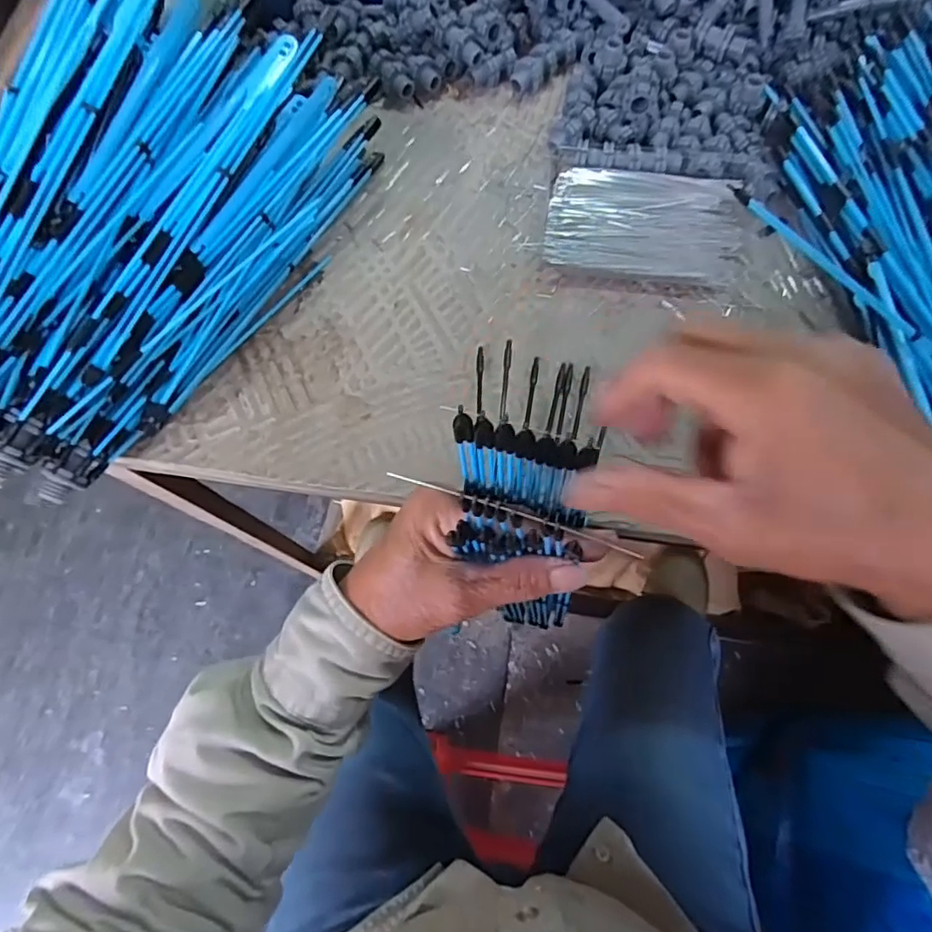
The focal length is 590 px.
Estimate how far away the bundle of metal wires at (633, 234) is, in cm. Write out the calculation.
Edges: (546, 215), (746, 237)
Actual span ≈ 13.9 cm
Span in the image = √((746 − 546)² + (237 − 215)²) = 201 px
Depth = focal length × actual span / span in the image = 590 × 13.9 / 201 = 40.8 cm
